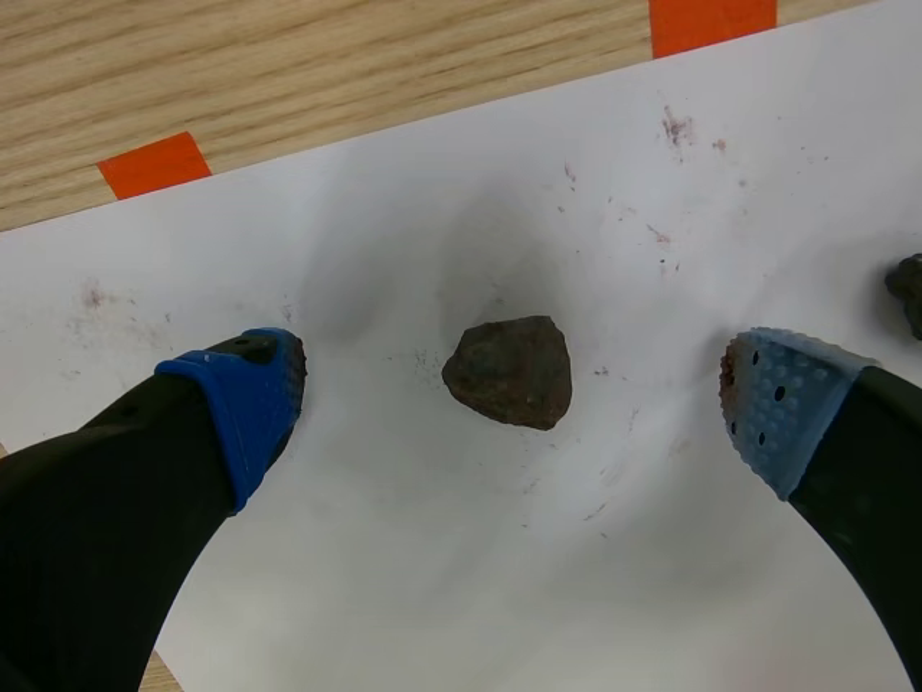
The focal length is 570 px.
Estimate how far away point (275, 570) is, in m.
0.155
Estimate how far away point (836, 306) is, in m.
0.114
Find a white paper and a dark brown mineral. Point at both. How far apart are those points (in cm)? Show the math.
White paper: pixel (427, 547), depth ≈ 14.9 cm
Dark brown mineral: pixel (507, 371), depth ≈ 10.4 cm
Offset across the image ≈ 5.1 cm
Depth offset = 14.9 - 10.4 = 4.5 cm
Total distance = √(offset across the image² + depth offset²) = √(5.1² + 4.5²) = 6.8 cm
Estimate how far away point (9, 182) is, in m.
0.107
